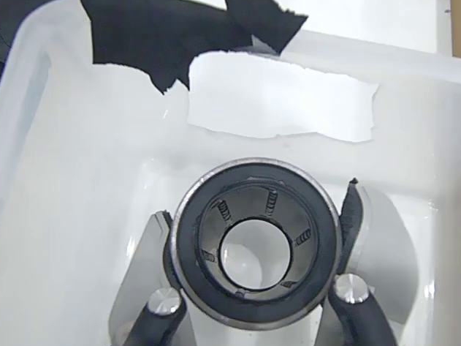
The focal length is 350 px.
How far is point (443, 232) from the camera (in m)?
0.19
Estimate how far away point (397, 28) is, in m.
0.23
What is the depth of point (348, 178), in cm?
19.5
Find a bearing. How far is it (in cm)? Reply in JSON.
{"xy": [202, 279], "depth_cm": 10.5}
